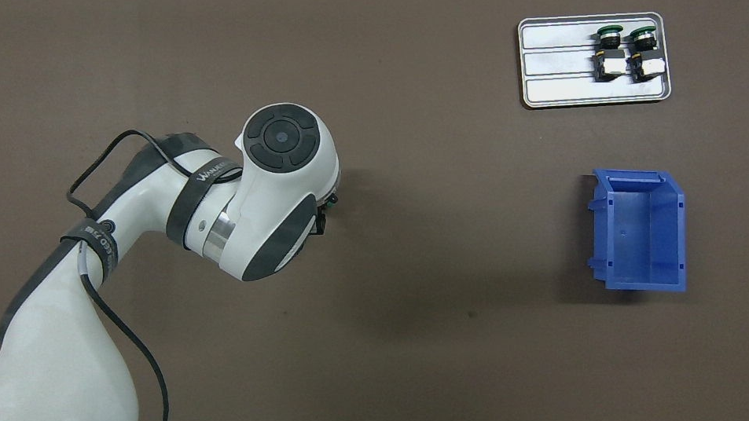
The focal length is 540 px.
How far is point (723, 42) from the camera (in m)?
0.88
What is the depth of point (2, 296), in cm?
83.4
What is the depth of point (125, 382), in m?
0.39
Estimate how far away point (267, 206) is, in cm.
49.3
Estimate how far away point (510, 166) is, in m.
0.85
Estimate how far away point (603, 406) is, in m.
0.82
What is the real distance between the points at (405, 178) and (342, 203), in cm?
10.8
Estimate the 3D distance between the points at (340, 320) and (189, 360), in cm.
24.0
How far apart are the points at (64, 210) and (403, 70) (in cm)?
57.9
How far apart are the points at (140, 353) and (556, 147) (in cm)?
72.7
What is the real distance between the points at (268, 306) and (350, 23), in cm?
47.3
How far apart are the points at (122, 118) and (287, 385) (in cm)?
49.1
